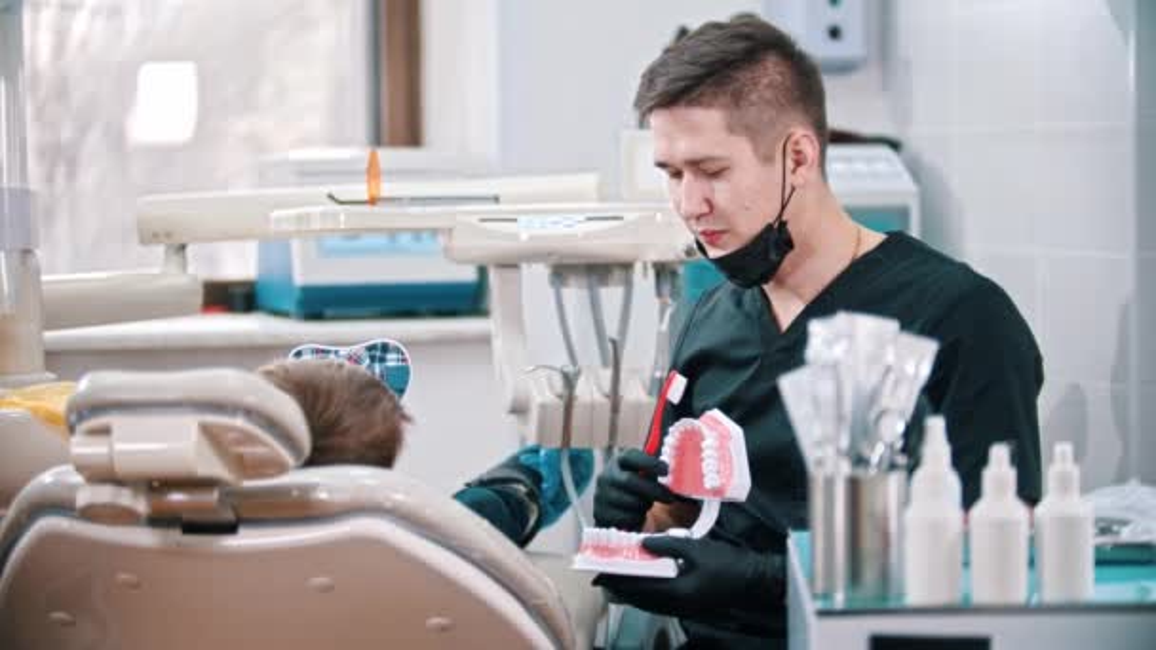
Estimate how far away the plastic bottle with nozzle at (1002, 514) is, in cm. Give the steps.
Endpoints: (998, 443), (998, 604)
Actual size: about 13.9 cm
Size in the image = 604 - 443 = 161 px
Focal length: about 3030 px
Distance from the camera = focal length * actual size / size in the image = 3030 * 13.9 / 161 = 261.6 cm
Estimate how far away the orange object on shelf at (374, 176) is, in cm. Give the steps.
Endpoints: (373, 148), (373, 205)
Actual size: about 7.6 cm
Size in the image = 205 - 148 = 57 px
Distance from the camera = focal length * actual size / size in the image = 3030 * 7.6 / 57 = 404.0 cm
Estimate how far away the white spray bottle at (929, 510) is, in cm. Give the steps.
Endpoints: (934, 416), (932, 606)
Actual size: about 16.5 cm
Size in the image = sqrt((934 - 932)^2 + (606 - 416)^2) = 190 px
Distance from the camera = focal length * actual size / size in the image = 3030 * 16.5 / 190 = 263.1 cm
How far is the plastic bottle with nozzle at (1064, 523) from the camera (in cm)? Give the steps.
Endpoints: (1064, 442), (1064, 602)
Actual size: about 14.0 cm
Size in the image = 602 - 442 = 160 px
Distance from the camera = focal length * actual size / size in the image = 3030 * 14.0 / 160 = 265.1 cm
